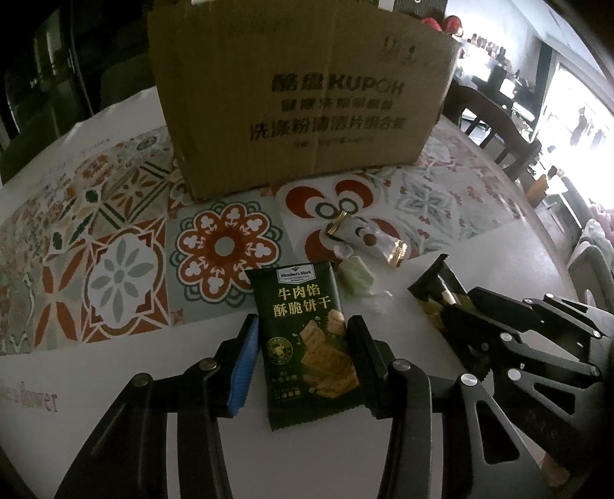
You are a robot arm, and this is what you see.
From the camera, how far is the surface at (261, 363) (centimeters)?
12.2cm from the camera.
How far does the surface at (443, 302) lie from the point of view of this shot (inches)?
5.2in or so.
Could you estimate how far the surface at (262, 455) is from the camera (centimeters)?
About 9.5cm.
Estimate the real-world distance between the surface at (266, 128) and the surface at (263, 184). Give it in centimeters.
I get 5.4cm.
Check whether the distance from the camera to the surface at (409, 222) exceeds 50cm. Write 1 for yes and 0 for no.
0
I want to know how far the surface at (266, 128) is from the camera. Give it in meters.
Estimated at 0.139m.
